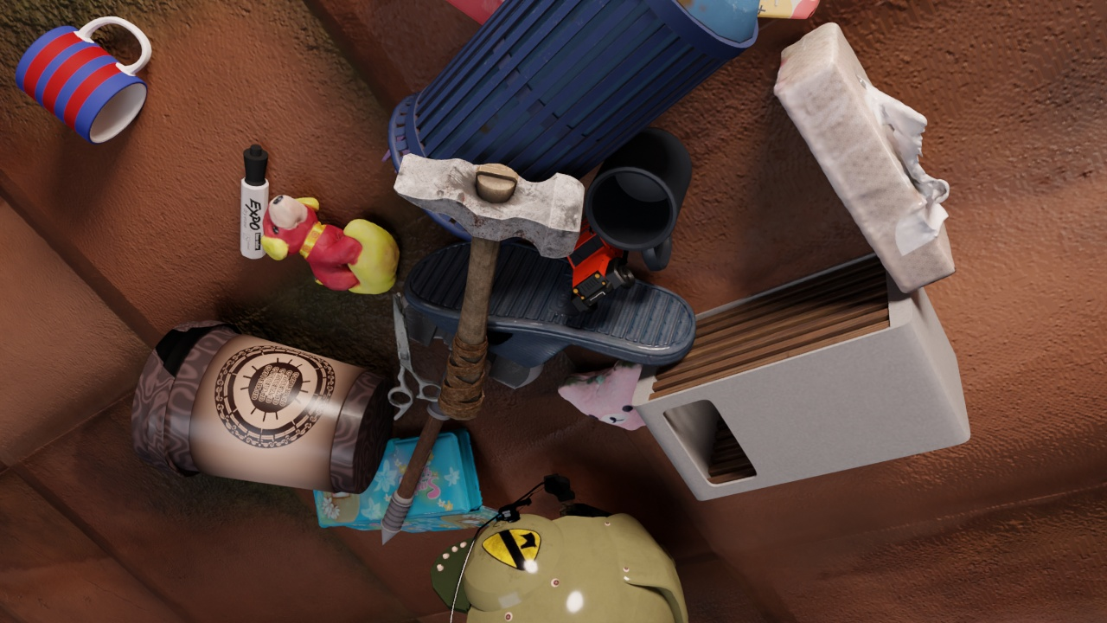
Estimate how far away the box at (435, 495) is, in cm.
95.1
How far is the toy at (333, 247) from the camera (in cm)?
77.4
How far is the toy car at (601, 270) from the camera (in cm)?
65.9
